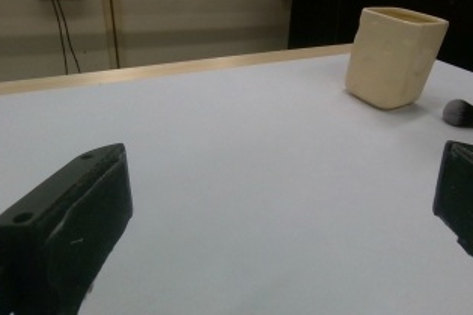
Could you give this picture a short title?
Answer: Gripper Over a White Table
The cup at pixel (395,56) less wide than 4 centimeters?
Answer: no
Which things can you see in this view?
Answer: A cream cup, a small dark rounded object, two black gripper fingers and a white tabletop with a wooden edge are in view.
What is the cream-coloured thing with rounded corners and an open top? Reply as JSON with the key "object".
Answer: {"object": "cup"}
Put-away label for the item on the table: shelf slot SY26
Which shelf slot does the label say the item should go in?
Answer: Shelf slot SY26
